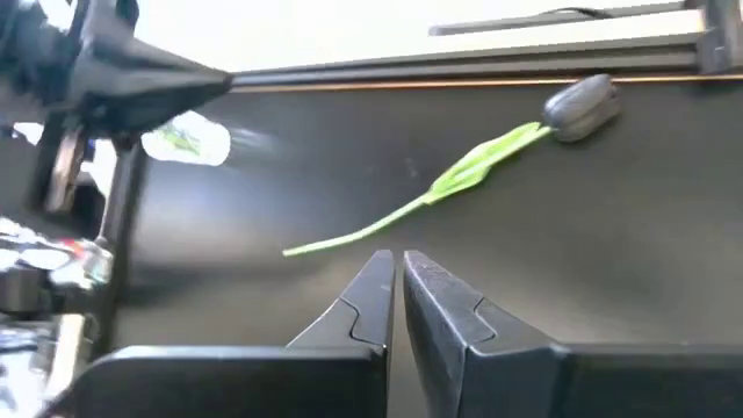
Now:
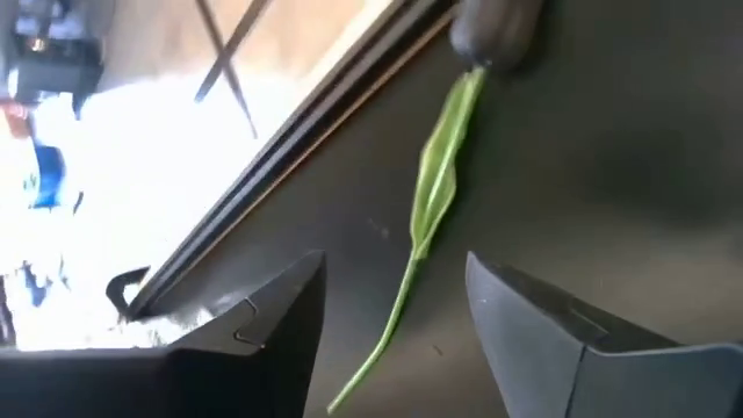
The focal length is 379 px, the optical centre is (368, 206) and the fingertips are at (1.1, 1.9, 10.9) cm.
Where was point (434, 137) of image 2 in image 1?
[489, 144]
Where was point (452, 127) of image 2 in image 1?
[504, 146]
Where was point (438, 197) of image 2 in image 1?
[466, 178]
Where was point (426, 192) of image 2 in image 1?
[461, 169]
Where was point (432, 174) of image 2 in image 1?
[472, 163]
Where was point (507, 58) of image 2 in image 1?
[567, 135]
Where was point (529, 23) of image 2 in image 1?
[593, 126]
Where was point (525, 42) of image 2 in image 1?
[583, 134]
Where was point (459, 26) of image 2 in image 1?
[555, 97]
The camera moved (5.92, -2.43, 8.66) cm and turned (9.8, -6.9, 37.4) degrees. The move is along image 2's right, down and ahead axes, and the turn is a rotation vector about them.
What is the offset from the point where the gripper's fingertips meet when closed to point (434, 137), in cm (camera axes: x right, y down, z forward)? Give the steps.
Match in image 1: (489, 144)
Lens distortion: small
Without the rotation = (489, 144) rotated by (-9.8, 6.9, -37.4) degrees = (490, 128)
Shift in x = 490 - 434 = 56 px
Pixels from centre = 490 - 368 = 122 px
Depth = (focal length * move right - pixels from centre * move ahead) / shift = (379 * 5.92 - 122 * 8.66) / 56 = (2243.68 - 1056.52) / 56 = 1187.16 / 56 = 21.2 cm
Right of the camera = (x - centre x) * depth / focal length = (434 - 368) * 21.2 / 379 = 3.7 cm
Down from the camera = (y - centre y) * depth / focal length = (137 - 206) * 21.2 / 379 = -3.9 cm
From the fingertips = (right, down, depth) - fingertips = (3.7, -3.9, 21.2) - (1.1, 1.9, 10.9) = (2.6, -5.8, 10.3) cm
Between the fingers? no
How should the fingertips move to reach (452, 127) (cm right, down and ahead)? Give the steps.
Match in image 1: (504, 146)
Lens distortion: small
Without the rotation = (504, 146) rotated by (-9.8, 6.9, -37.4) degrees = (504, 120)
Shift in x = 504 - 452 = 52 px
Pixels from centre = 504 - 368 = 136 px
Depth = (focal length * move right - pixels from centre * move ahead) / shift = (379 * 5.92 - 136 * 8.66) / 52 = (2243.68 - 1177.76) / 52 = 1065.92 / 52 = 20.5 cm
Right of the camera = (x - centre x) * depth / focal length = (452 - 368) * 20.5 / 379 = 4.5 cm
Down from the camera = (y - centre y) * depth / focal length = (127 - 206) * 20.5 / 379 = -4.3 cm
From the fingertips = (right, down, depth) - fingertips = (4.5, -4.3, 20.5) - (1.1, 1.9, 10.9) = (3.4, -6.2, 9.6) cm
Between the fingers? no
